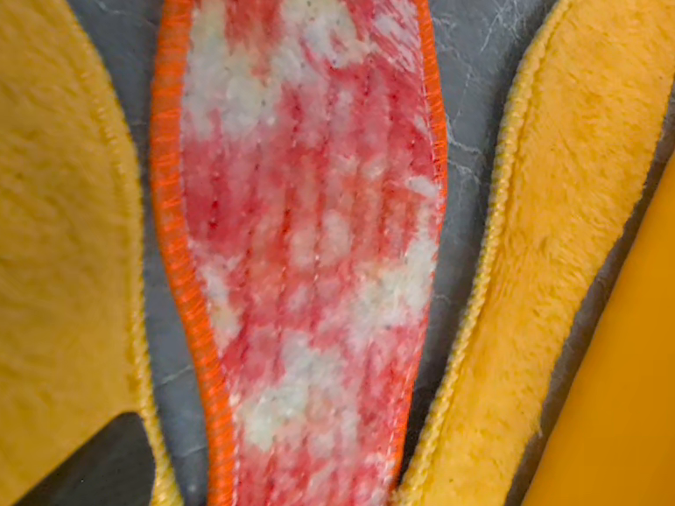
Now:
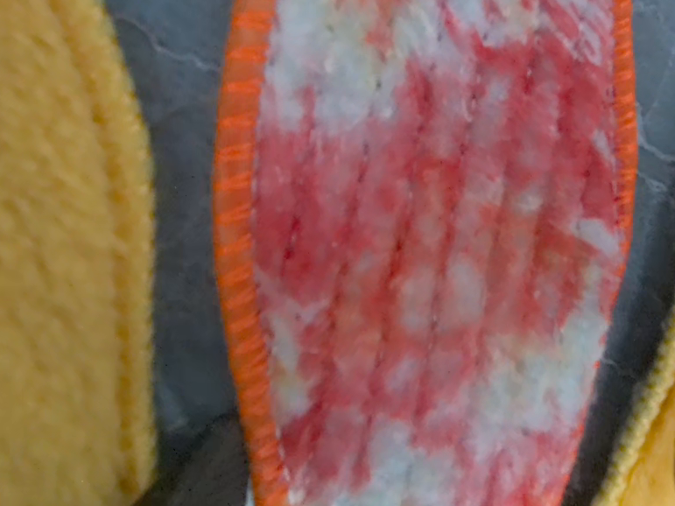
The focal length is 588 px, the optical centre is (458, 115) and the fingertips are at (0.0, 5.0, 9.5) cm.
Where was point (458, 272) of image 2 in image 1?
[330, 224]
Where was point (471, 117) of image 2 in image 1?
[329, 117]
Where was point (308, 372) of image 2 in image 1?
[235, 305]
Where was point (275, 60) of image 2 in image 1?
[189, 94]
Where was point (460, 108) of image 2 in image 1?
[321, 111]
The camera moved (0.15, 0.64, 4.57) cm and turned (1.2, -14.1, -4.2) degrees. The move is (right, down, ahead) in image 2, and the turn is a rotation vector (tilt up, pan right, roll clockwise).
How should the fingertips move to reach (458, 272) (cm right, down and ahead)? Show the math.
Match in image 1: (330, 224)
Lens distortion: small, but non-square pixels can throw off triangulation
Depth ~ 9.6 cm
Right of the camera ~ 0.0 cm
Down from the camera ~ 2.4 cm
Offset = (right, down, depth) - fingertips = (0.0, 2.4, 9.6) - (0.0, 5.0, 9.5) = (0.0, -2.6, 0.1) cm
Between the fingers? no
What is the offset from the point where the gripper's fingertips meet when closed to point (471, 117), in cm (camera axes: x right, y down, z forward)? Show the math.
Match in image 1: (329, 117)
Lens distortion: small, but non-square pixels can throw off triangulation
Depth ~ 9.4 cm
Right of the camera = (x - centre x) * depth / focal length = (471 - 458) * 9.4 / 588 = 0.2 cm
Down from the camera = (y - centre y) * depth / focal length = (117 - 115) * 9.4 / 588 = 0.0 cm
Offset = (right, down, depth) - fingertips = (0.2, 0.0, 9.4) - (0.0, 5.0, 9.5) = (0.2, -5.0, -0.1) cm
Between the fingers? no
